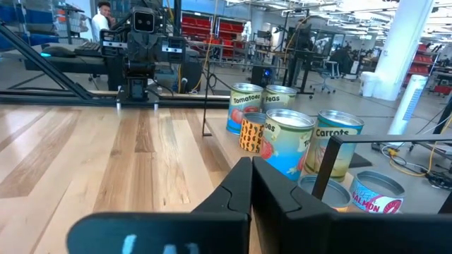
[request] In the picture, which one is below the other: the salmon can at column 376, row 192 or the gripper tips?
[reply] the salmon can at column 376, row 192
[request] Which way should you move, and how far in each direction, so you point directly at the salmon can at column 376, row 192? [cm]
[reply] right: 18.5 cm, then down: 13.0 cm
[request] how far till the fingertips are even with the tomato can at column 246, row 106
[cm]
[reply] 36.4 cm
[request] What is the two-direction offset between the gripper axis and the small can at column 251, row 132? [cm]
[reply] right: 3.0 cm, then down: 9.9 cm
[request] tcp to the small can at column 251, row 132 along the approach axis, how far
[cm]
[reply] 29.4 cm
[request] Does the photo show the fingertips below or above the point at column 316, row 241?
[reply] above
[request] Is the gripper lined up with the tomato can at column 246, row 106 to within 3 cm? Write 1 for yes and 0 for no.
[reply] 0
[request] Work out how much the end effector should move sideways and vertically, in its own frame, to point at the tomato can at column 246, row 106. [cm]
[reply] right: 2.4 cm, then down: 6.9 cm
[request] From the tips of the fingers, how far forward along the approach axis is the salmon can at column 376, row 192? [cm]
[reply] 15.7 cm
